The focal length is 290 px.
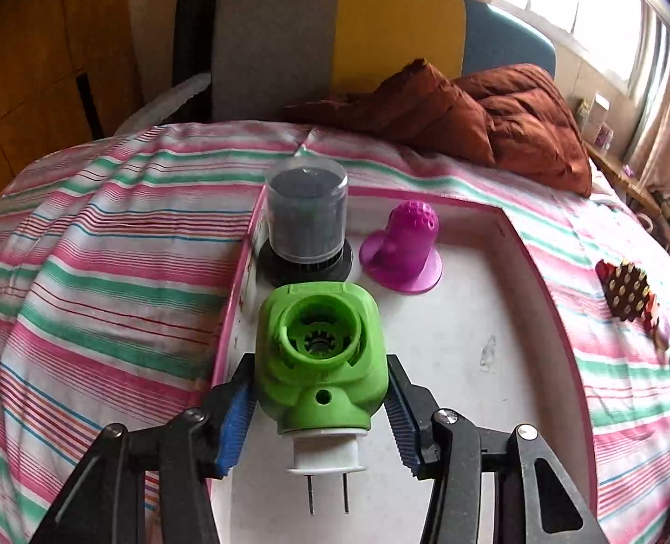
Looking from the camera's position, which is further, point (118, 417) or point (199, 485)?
point (118, 417)

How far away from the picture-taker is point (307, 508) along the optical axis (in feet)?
0.307

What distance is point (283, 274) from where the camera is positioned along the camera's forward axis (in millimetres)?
161

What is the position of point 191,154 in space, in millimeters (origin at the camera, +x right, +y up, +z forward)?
(-165, 139, 282)

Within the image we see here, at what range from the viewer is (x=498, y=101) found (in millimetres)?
388

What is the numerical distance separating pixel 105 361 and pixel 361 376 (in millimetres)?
157

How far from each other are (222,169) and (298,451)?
26.0 centimetres

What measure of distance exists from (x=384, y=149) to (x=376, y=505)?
12.81 inches

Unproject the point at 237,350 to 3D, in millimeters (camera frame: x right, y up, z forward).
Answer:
(-47, -38, 130)

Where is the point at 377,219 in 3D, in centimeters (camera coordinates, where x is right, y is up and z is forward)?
(3.1, 3.8, 20.4)

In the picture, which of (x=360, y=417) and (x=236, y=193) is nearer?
(x=360, y=417)

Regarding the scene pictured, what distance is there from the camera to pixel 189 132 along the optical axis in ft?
1.054

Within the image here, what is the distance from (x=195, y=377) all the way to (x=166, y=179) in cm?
22.1

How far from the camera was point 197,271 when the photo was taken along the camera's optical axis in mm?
178

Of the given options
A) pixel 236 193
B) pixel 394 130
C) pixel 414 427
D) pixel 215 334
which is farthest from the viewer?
pixel 394 130

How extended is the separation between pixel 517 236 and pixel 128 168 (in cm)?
40.0

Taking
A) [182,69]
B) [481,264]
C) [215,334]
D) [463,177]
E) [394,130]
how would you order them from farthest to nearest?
[182,69] → [394,130] → [463,177] → [481,264] → [215,334]

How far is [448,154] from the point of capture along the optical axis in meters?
0.310

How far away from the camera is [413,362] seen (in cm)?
14.5

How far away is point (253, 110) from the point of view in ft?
2.532

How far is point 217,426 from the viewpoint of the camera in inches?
2.66

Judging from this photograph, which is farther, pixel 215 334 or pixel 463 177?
pixel 463 177

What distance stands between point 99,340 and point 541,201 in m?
0.477
